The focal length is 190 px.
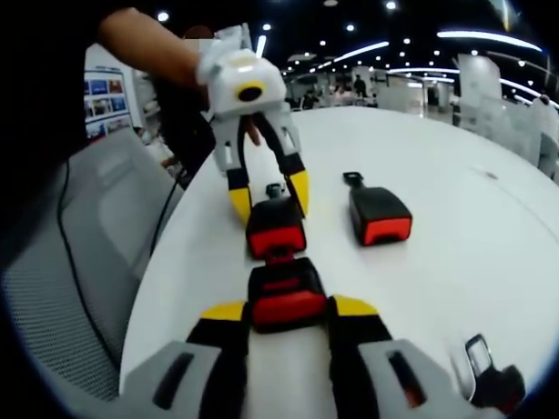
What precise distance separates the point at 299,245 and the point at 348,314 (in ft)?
0.275

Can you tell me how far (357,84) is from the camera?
13.850 ft

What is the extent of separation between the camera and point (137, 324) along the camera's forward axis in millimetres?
116

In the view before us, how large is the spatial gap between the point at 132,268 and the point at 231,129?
207 mm

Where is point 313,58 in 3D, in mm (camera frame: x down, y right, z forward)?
(-4572, 1008, 4418)

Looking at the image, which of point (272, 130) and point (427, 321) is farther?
point (272, 130)

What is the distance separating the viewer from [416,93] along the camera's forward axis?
336.4 centimetres

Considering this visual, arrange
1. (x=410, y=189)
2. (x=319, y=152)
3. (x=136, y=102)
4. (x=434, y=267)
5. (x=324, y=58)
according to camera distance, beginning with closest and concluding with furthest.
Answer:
(x=434, y=267), (x=410, y=189), (x=319, y=152), (x=136, y=102), (x=324, y=58)

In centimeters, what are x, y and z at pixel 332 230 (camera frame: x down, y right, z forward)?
(2.1, 5.3, 18.7)

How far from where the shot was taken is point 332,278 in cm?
13.9

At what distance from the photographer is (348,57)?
13.359 ft

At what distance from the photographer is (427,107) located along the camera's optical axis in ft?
10.826

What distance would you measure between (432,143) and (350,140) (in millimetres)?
246

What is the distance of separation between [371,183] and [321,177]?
0.078 meters

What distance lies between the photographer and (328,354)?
0.089 meters

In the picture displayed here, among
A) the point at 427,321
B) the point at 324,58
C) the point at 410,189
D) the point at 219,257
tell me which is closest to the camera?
the point at 427,321

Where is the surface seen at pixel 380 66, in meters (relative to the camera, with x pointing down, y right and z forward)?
(-4.078, 2.811, 3.752)

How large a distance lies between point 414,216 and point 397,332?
0.136 meters

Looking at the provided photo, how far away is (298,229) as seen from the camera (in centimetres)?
15.6

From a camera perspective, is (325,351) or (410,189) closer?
(325,351)

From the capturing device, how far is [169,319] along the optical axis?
123 millimetres

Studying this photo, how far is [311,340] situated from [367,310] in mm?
44

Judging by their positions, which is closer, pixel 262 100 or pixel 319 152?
pixel 262 100
